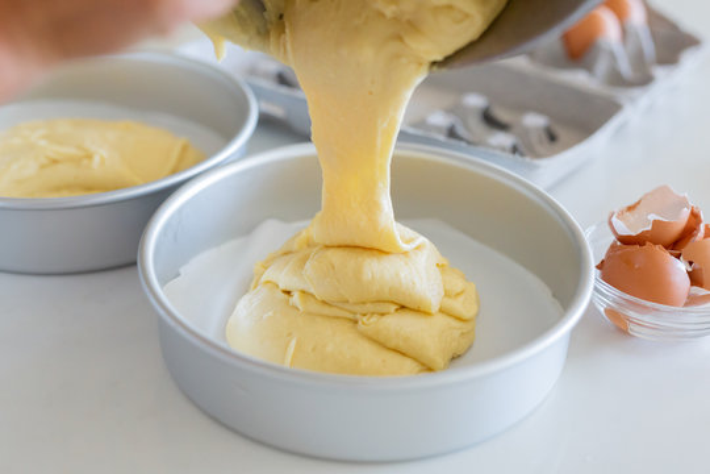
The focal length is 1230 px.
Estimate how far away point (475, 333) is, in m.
0.618
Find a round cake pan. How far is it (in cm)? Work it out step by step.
Pixel: (371, 398)
Opposite edges: (150, 299), (584, 307)
Apparent size = sqrt((584 - 150)^2 + (307 - 299)^2) = 434 px
Real size ≈ 19.6 cm
Distance from the camera = focal length * real size / apparent size = 1230 * 19.6 / 434 = 55.5 cm
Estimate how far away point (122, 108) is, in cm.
84.1
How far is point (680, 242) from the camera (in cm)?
62.0
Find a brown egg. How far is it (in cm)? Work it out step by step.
Pixel: (646, 273)
Opposite edges: (604, 257), (689, 289)
Apparent size = sqrt((689 - 604)^2 + (289 - 257)^2) = 91 px
Real size ≈ 4.4 cm
Distance from the camera = focal length * real size / apparent size = 1230 * 4.4 / 91 = 59.5 cm
